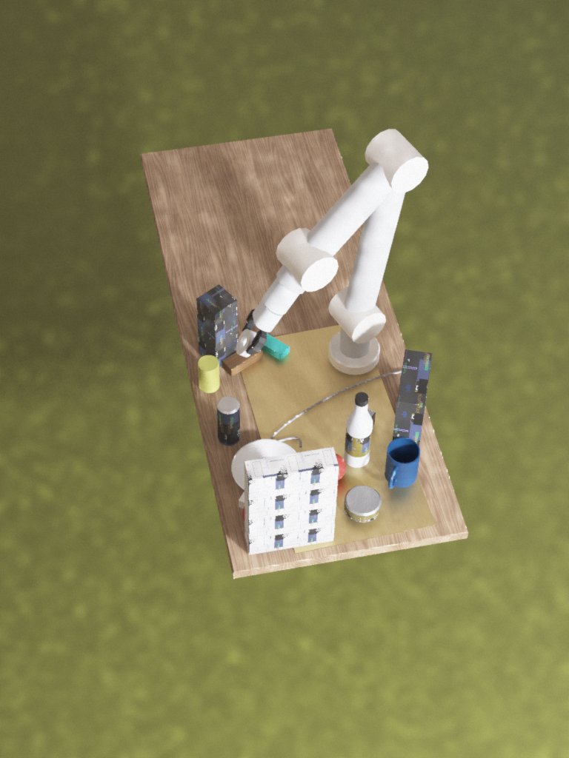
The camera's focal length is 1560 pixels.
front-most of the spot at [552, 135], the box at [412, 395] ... box at [412, 395]
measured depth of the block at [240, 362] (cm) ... 384
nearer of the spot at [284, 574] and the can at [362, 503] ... can at [362, 503]
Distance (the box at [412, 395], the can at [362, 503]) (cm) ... 27
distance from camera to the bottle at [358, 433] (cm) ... 358
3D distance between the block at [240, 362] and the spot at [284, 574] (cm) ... 91
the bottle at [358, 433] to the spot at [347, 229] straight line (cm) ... 48
